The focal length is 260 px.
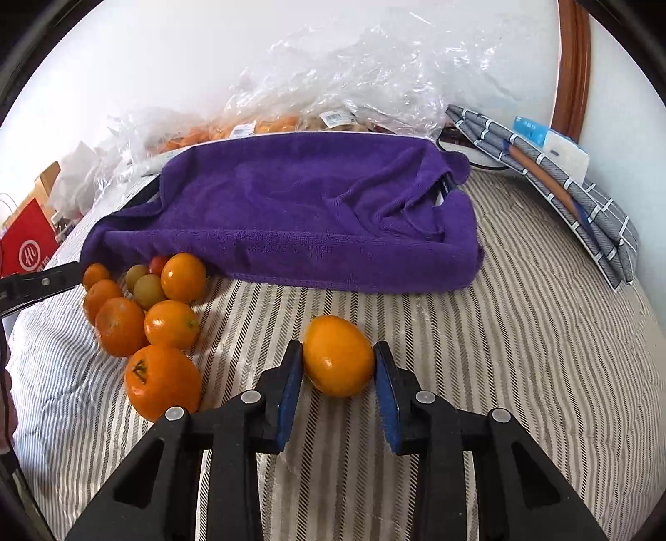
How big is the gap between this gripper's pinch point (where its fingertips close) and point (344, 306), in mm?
32

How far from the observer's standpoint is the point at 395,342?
134 millimetres

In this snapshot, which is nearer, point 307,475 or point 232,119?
point 307,475

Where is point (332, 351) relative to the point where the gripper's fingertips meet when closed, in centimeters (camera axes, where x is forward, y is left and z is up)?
(-2.7, 0.3, 0.9)

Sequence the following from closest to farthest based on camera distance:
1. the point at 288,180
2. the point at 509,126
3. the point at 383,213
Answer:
1. the point at 383,213
2. the point at 288,180
3. the point at 509,126

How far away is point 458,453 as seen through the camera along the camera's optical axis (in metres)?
0.05

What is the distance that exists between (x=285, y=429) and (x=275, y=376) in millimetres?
22

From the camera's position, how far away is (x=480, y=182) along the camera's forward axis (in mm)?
263

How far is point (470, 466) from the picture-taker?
86 mm

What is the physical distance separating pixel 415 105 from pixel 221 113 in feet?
1.15

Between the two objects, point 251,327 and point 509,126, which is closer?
point 251,327

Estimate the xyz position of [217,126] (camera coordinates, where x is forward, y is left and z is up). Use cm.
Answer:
(37.6, 22.4, 29.3)

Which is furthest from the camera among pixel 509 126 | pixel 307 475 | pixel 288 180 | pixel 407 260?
pixel 509 126

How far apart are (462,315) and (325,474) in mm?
117

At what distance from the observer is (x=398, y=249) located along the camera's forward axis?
13.2cm

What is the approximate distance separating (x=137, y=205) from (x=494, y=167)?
431 mm

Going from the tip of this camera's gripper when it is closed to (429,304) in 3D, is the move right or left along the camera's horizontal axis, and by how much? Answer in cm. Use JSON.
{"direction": "right", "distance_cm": 5.6}

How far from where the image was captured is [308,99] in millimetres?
344

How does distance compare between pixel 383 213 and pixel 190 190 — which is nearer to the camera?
pixel 383 213

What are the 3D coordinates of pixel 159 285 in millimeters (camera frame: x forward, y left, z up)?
(144, 121, -1)

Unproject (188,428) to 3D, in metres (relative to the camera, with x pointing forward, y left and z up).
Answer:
(0.059, 0.045, -0.044)

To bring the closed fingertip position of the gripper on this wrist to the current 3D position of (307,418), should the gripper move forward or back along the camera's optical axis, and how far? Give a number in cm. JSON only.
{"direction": "back", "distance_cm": 2.1}

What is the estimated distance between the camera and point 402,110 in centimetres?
27.9

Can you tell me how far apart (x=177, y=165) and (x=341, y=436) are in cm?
34.7

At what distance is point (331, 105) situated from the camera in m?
0.32

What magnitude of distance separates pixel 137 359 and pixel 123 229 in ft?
0.60

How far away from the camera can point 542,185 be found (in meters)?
0.20
